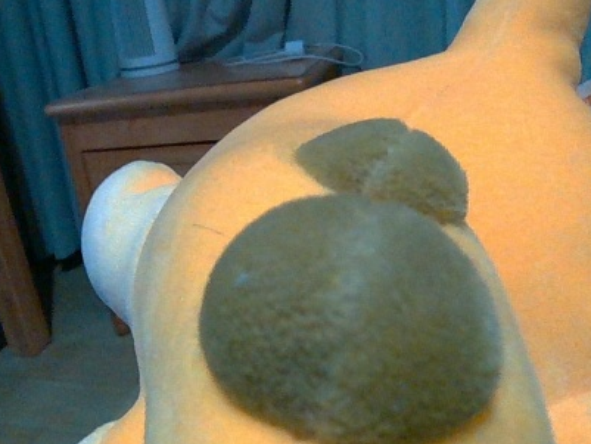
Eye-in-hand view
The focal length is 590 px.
**Question:** What's the depth of pixel [460, 412] in this frame, in m? Digits only.
**Answer:** 0.065

**Question:** Relative to the camera, is pixel [37, 316] farther off than pixel [286, 174]? Reply YES or NO.
**Answer:** YES

**Question:** camera to pixel [447, 304] distance pls
In m, please. Digits only.
**Answer:** 0.068

**Question:** Work out how much farther pixel [56, 354] lies from the camera than pixel [470, 109] does. In m, please. Digits only.
**Answer:** 1.051

